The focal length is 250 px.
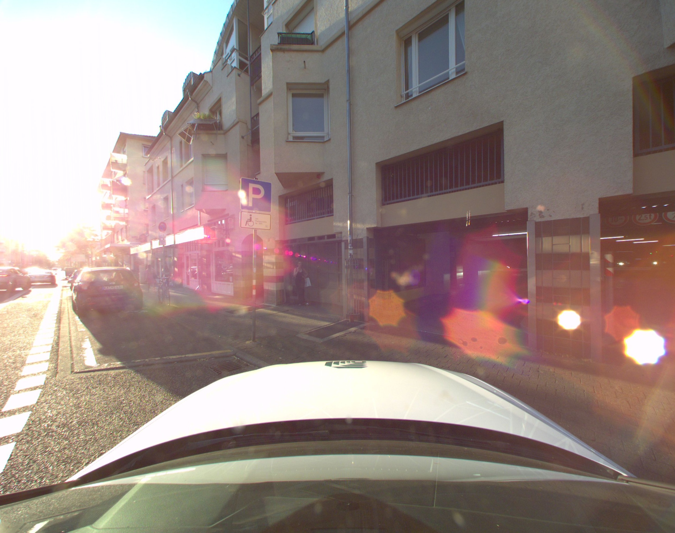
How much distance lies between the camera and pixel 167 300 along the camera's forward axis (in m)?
9.73

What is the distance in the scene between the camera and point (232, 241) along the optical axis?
36.3ft

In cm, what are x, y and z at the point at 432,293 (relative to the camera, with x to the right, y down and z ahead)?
(356, 110, 997)

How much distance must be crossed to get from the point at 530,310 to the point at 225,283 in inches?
477

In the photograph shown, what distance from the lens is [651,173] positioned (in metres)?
3.33

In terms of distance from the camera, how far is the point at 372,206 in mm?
6100

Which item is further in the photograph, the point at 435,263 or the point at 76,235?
the point at 76,235

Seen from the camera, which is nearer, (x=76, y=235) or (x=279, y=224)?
(x=279, y=224)

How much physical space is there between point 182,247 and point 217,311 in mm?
10665

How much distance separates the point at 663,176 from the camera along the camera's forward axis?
3257 millimetres

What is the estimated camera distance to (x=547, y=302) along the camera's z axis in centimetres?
392

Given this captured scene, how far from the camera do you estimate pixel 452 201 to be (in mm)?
5043

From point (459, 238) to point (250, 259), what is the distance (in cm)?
992

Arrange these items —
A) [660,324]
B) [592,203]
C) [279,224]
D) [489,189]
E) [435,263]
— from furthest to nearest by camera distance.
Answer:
[435,263] → [279,224] → [660,324] → [489,189] → [592,203]

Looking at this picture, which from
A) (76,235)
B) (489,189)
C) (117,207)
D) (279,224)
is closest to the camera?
(489,189)

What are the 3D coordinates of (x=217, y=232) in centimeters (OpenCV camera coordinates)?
(-557, -142, 1124)

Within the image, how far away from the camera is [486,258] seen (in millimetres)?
13548

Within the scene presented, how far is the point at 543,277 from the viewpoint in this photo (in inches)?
155

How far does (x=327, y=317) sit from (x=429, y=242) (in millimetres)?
5258

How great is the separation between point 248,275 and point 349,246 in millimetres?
6177

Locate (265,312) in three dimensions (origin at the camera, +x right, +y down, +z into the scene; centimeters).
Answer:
(-236, 144, 778)

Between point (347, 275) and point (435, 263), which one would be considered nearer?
point (347, 275)

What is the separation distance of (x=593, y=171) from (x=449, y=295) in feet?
22.0
